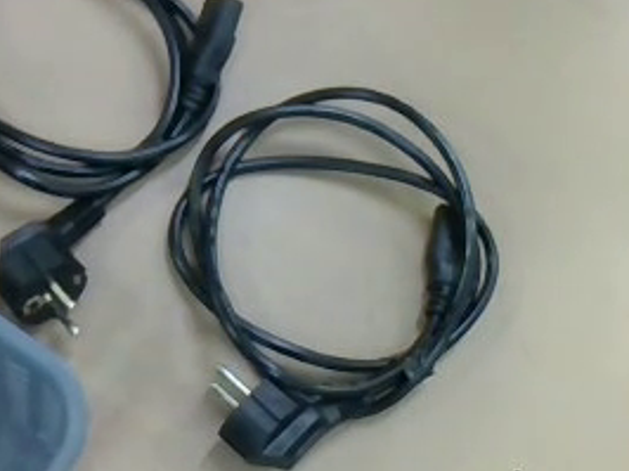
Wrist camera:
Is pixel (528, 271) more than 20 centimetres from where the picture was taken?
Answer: Yes
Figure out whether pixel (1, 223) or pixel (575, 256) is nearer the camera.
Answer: Pixel (1, 223)
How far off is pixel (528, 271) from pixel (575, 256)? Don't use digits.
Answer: Three centimetres
